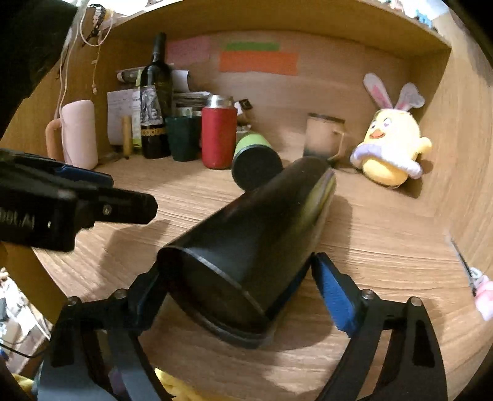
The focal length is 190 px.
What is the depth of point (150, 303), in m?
0.07
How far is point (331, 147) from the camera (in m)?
0.36
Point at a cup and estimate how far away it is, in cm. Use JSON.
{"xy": [326, 141], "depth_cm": 36.4}
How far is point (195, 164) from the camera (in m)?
0.35
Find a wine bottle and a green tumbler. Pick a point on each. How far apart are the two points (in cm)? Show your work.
Wine bottle: pixel (156, 87), depth ≈ 30.5 cm
Green tumbler: pixel (257, 163), depth ≈ 23.6 cm
Gap across the image ≈ 27.1 cm
Depth gap = 30.5 - 23.6 = 6.9 cm
Total distance = √(gap across the image² + depth gap²) = √(27.1² + 6.9²) = 28.0 cm
